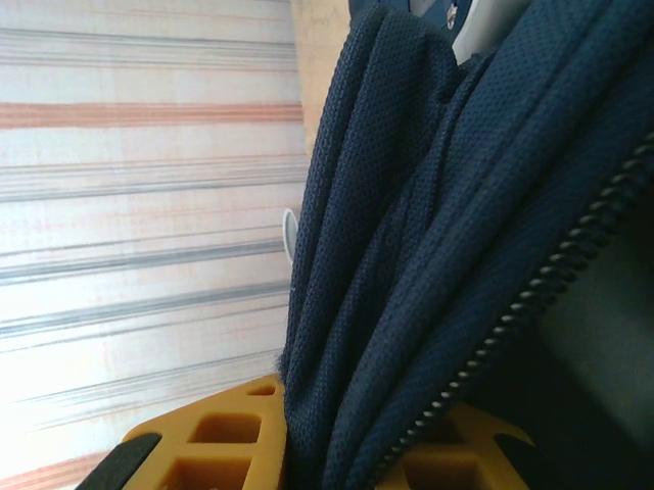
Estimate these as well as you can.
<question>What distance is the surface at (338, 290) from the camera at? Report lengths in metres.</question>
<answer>0.064m</answer>
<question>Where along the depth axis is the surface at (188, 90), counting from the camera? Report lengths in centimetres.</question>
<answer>63.9cm</answer>
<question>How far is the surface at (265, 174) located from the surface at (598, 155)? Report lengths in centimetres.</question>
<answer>66.3cm</answer>
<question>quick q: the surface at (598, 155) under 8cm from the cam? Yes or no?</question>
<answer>Yes</answer>
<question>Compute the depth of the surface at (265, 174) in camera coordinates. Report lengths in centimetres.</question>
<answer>68.3cm</answer>
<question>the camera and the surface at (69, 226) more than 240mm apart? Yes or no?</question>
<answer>Yes</answer>
